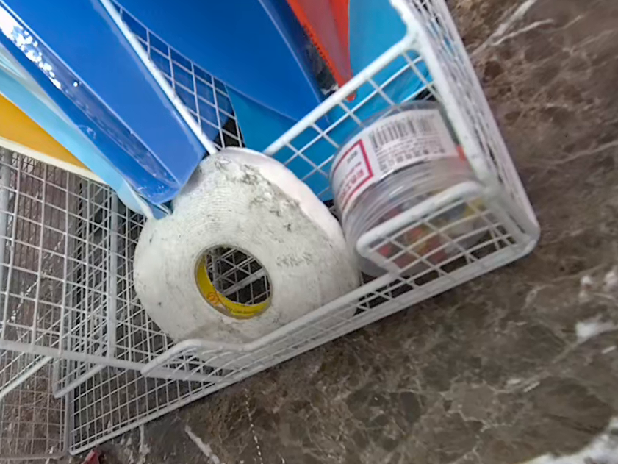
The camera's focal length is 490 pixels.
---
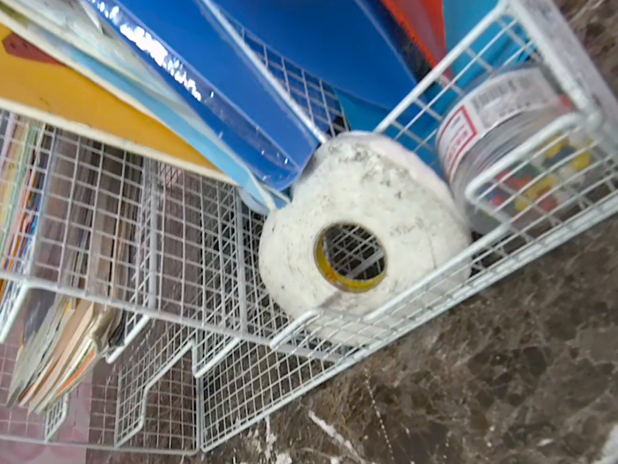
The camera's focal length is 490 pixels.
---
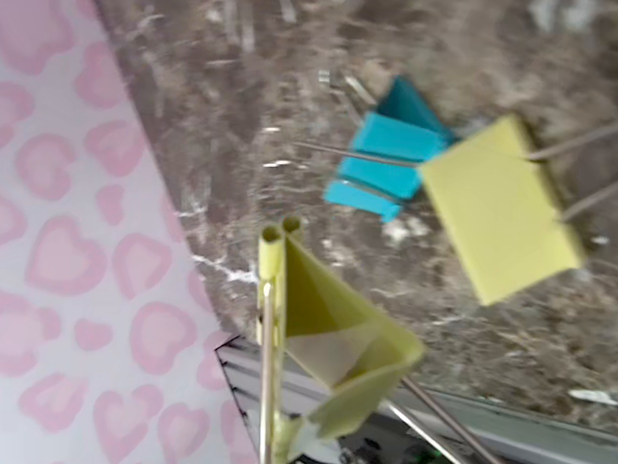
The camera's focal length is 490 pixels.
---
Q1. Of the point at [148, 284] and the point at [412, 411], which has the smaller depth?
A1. The point at [412, 411]

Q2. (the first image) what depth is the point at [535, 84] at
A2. 23.9 cm

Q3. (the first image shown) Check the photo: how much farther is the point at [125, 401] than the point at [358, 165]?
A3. 16.7 cm

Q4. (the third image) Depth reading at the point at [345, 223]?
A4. 26.8 cm

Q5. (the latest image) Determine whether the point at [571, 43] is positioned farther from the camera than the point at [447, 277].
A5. No

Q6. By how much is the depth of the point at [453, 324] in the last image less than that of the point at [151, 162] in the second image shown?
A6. 6.0 cm

